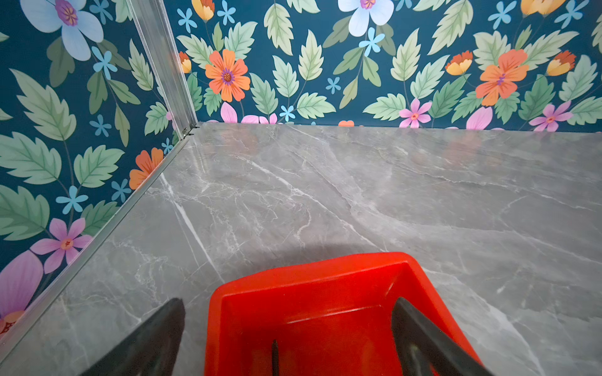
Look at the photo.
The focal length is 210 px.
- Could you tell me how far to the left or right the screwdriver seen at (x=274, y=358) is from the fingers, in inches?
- 0.5 inches left
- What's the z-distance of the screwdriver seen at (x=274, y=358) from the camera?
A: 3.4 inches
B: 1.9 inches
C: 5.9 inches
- C
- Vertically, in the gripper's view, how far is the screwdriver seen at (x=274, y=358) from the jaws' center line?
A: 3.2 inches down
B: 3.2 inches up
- A
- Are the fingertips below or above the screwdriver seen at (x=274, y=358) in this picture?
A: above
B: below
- A
